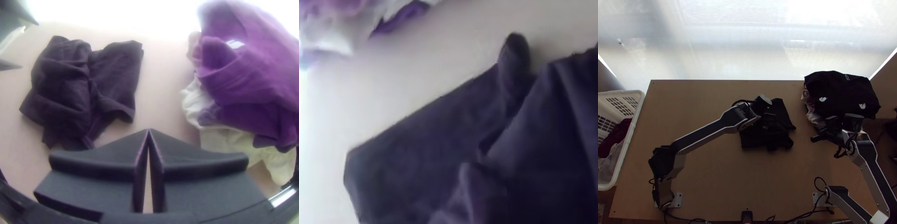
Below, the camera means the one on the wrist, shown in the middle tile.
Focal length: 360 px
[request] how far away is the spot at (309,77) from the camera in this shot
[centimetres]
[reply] Close to 47.1 cm.
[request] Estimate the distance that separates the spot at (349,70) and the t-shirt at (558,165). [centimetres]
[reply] roughly 30.3 cm
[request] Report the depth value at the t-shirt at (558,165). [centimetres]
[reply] Roughly 19.3 cm from the viewpoint.
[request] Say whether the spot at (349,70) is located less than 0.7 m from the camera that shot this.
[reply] yes
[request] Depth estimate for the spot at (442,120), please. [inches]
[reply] Looks like 12.0 in.
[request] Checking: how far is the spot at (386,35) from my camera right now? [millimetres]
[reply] Estimated at 404 mm.
